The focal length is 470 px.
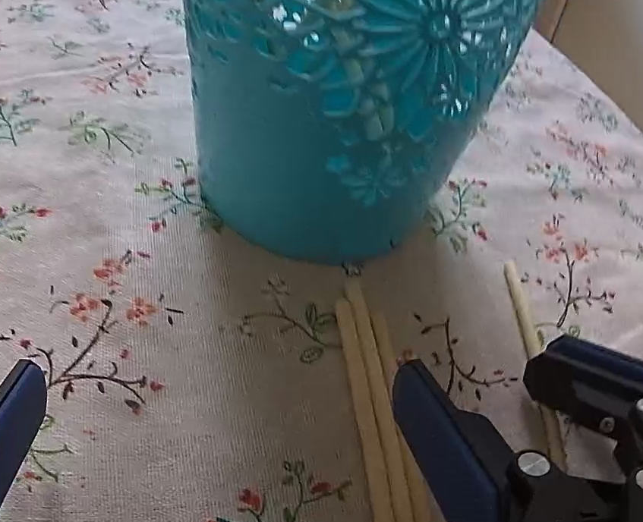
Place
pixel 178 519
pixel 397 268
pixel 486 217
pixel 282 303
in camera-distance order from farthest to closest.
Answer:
pixel 486 217 → pixel 397 268 → pixel 282 303 → pixel 178 519

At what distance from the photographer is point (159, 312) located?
14.4cm

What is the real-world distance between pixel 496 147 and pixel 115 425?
0.231 metres

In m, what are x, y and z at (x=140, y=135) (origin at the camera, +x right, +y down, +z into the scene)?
(-0.080, -0.057, 0.192)

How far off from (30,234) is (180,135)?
82 mm

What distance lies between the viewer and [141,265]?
0.152 meters

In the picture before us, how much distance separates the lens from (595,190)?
246 millimetres

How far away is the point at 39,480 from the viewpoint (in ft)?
0.331

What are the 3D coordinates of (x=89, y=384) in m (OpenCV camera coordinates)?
(-0.067, 0.038, 0.124)

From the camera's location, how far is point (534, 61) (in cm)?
33.9

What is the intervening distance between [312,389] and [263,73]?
9.3 cm

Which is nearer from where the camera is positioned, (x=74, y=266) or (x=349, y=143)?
(x=349, y=143)

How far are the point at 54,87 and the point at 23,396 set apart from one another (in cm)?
18.1

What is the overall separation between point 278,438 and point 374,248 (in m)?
0.077

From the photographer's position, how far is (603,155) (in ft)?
0.897

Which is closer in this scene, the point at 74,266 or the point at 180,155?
the point at 74,266

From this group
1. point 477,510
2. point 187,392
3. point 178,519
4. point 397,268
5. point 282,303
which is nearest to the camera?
point 477,510

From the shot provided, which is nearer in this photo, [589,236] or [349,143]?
[349,143]

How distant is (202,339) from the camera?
0.143 m

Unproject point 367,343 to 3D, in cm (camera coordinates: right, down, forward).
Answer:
(1.6, 2.7, 15.4)

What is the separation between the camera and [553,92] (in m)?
0.312

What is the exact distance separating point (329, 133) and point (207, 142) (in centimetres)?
5.2

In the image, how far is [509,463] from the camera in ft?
0.260
